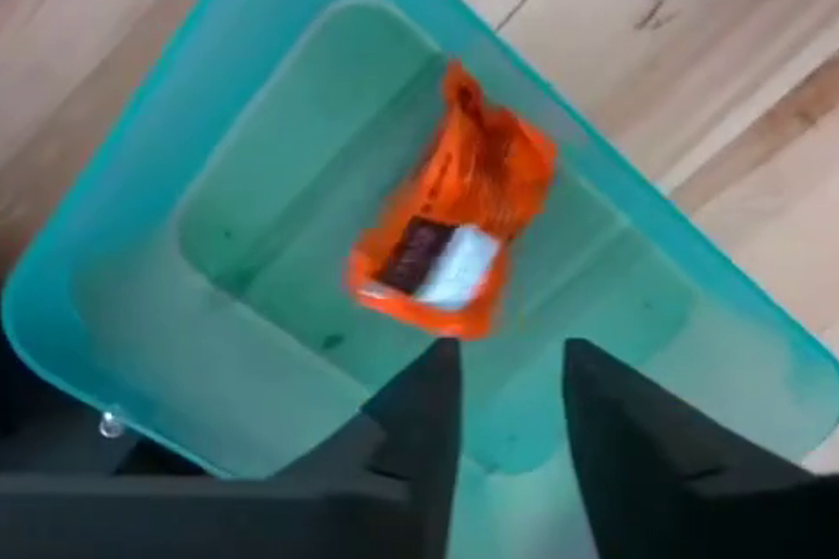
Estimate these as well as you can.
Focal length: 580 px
### Is the orange candy packet near x=429, y=269 positioned less than 0.032 m from the arm's fingertips?
no

